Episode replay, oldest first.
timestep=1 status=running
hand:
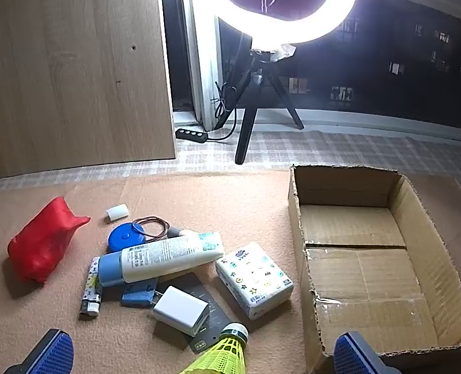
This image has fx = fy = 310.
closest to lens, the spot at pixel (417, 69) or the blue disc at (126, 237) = the blue disc at (126, 237)
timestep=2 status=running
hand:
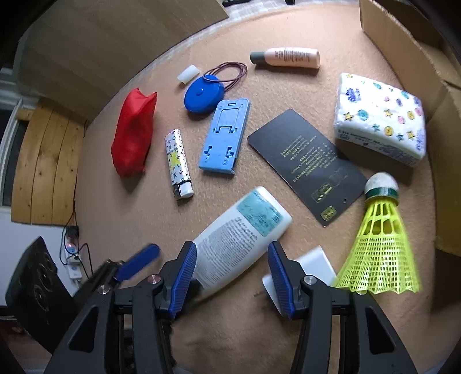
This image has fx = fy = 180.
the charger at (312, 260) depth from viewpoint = 102 millimeters
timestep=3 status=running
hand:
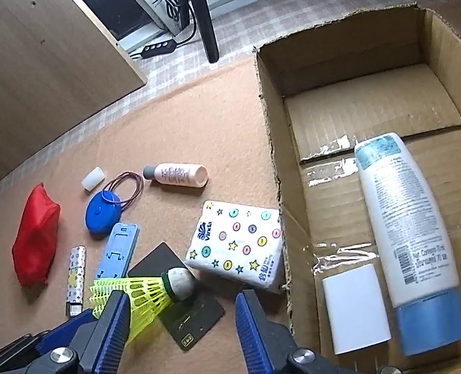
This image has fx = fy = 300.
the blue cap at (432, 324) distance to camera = 123 millimeters
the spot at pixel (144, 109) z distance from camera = 382 millimeters
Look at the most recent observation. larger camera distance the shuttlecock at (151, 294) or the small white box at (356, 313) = the shuttlecock
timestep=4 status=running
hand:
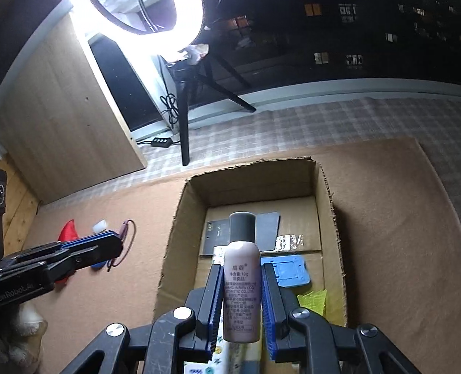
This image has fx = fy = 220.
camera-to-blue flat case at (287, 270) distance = 214 millimeters
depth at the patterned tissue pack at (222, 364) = 134 millimeters
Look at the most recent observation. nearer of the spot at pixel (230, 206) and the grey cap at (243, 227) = the grey cap at (243, 227)
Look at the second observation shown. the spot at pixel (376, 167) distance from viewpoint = 100 millimeters
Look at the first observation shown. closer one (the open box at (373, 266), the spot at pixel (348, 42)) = the open box at (373, 266)
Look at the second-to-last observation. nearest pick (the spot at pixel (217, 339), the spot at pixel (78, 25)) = the spot at pixel (217, 339)
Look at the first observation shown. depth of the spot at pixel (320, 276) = 337 millimeters
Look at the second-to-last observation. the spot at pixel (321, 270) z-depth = 197 millimeters
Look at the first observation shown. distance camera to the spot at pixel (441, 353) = 199 millimeters
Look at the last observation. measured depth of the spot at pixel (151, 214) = 370 millimeters
